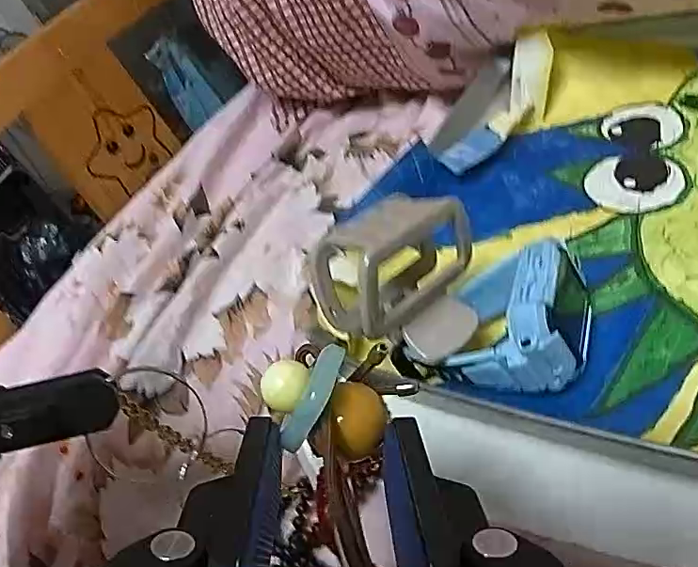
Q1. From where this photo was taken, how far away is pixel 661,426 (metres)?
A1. Around 0.17 m.

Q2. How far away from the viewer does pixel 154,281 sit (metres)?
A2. Roughly 0.42 m.

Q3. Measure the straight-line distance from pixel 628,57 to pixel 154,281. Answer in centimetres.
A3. Just about 36 cm.

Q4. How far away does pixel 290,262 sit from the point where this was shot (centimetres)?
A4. Around 37 cm.

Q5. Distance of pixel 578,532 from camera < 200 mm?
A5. Yes

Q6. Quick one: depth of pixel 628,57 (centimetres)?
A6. About 29 cm.

